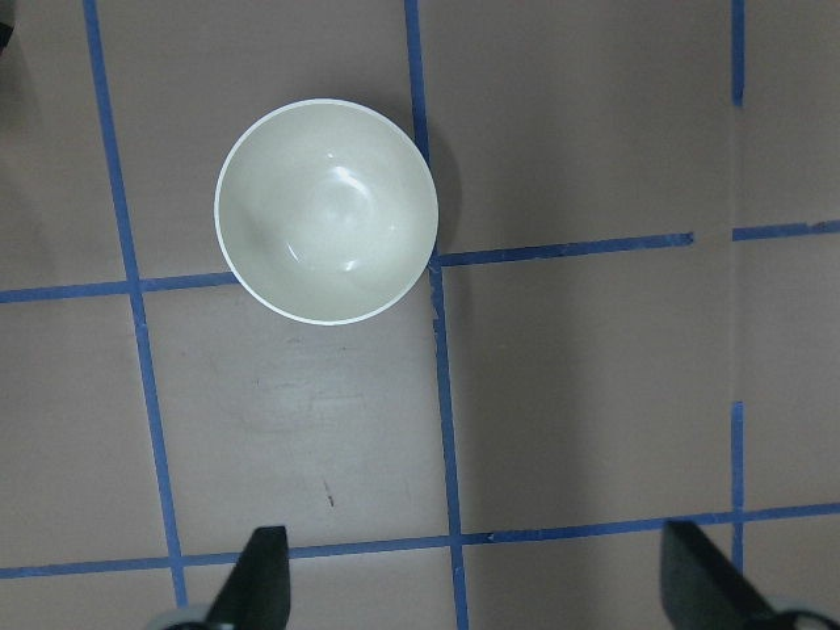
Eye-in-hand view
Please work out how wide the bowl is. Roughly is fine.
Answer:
~0.15 m
